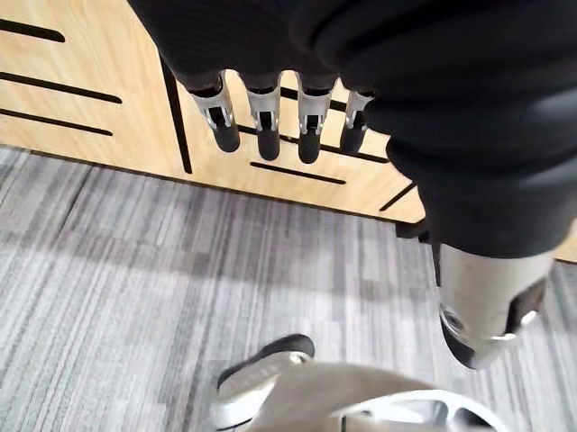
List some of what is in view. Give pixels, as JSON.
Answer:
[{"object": "desk", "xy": [108, 118]}]

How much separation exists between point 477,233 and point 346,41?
0.049 m

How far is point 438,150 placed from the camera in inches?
2.16

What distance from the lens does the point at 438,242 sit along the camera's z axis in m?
0.073

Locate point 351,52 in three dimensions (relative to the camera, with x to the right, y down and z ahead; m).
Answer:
(0.011, -0.034, 0.055)

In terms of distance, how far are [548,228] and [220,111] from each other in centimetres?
12.7

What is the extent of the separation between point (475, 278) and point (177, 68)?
10.4cm

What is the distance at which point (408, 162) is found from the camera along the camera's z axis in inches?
2.49

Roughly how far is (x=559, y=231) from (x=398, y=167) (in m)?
0.036

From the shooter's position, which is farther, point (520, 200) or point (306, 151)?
point (306, 151)

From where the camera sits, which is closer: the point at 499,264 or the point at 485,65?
the point at 485,65

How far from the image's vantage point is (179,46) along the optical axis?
2.92 inches

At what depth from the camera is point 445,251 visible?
7.2 centimetres

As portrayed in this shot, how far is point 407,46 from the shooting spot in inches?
1.78

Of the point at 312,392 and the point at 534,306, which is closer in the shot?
the point at 534,306

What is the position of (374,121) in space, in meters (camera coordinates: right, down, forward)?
(0.018, -0.024, 0.064)

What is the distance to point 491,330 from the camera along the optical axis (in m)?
0.082

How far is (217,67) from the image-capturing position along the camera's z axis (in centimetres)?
8.1
